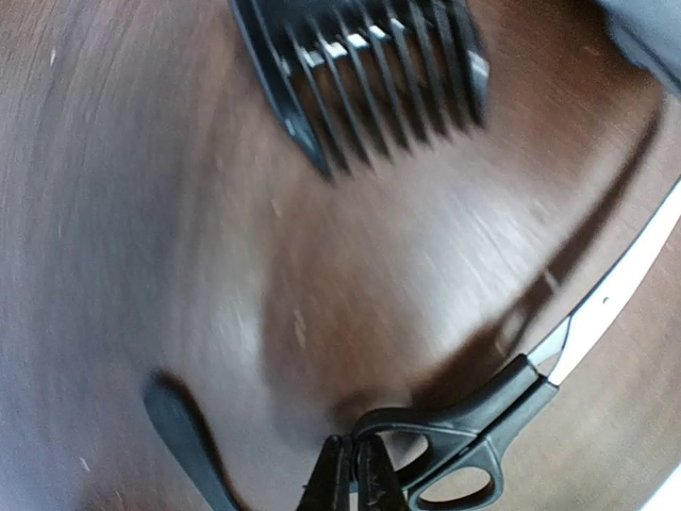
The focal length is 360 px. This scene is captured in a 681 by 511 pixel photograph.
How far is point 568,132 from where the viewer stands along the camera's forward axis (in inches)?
3.13

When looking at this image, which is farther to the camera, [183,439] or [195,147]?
[183,439]

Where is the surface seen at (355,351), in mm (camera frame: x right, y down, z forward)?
(2, 23, 96)

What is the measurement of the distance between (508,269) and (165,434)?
0.12m

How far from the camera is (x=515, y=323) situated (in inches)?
3.70

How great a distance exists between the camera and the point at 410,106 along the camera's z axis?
7.9cm

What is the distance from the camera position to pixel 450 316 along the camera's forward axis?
9.3 cm

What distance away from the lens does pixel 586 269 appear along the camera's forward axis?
9.0 centimetres

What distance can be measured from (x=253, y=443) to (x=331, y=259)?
6.9 centimetres

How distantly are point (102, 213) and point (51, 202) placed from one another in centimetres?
2.3

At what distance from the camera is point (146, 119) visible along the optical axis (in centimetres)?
7.9

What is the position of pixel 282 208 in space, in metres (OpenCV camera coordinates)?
(-0.017, -0.014, 0.086)

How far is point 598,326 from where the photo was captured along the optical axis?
82 millimetres

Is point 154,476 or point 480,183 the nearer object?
point 480,183

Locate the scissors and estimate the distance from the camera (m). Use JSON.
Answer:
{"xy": [500, 404], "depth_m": 0.082}

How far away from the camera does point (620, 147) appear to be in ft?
0.26

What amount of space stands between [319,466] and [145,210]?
7.9 centimetres
